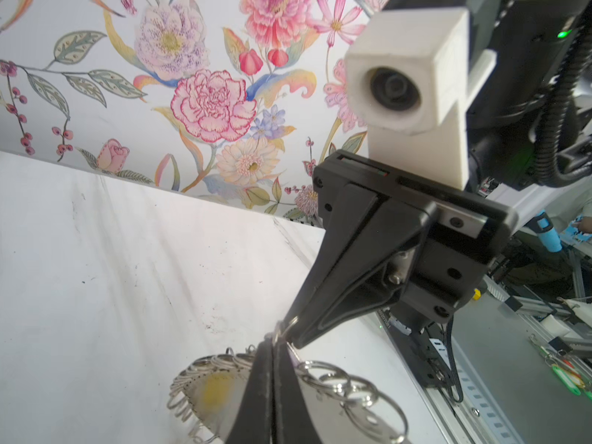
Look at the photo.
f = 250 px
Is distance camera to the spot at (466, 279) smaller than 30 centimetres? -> yep
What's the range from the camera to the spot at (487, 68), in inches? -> I'd say 3.9 inches.
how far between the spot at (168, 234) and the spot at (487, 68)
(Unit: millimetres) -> Best guess: 385 millimetres.
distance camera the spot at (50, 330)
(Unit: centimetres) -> Somewhere near 20.9 centimetres.
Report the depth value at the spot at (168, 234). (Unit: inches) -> 14.4 inches or so.
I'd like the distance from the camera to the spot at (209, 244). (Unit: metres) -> That's 0.391 metres.
